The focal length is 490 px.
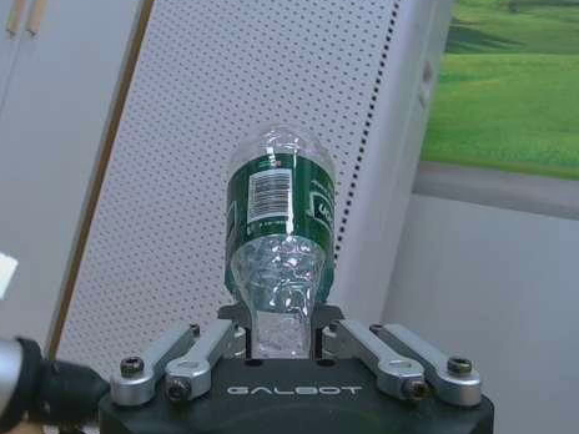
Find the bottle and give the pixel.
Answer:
(281, 231)

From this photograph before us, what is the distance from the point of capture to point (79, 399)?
0.35m

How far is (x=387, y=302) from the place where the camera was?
1.20m

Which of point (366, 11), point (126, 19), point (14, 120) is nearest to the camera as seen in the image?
point (366, 11)

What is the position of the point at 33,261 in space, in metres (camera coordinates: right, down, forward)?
(-0.570, 0.099, 1.044)

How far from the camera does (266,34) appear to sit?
84.4 centimetres

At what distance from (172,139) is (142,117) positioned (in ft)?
0.31

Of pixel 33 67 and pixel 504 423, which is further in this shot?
pixel 33 67

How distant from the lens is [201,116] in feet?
2.86

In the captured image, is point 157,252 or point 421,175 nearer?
point 157,252

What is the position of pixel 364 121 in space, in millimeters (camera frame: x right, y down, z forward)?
(112, -144, 742)

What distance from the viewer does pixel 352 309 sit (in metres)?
0.76

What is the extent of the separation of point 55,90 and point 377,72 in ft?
2.55

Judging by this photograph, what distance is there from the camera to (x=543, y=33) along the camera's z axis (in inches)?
45.14

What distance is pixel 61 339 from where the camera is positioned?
92.8 centimetres

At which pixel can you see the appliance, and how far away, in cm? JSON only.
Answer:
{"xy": [272, 89], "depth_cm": 81.8}

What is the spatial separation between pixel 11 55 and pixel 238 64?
740mm

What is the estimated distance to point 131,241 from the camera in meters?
0.89

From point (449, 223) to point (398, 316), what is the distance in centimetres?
24.7
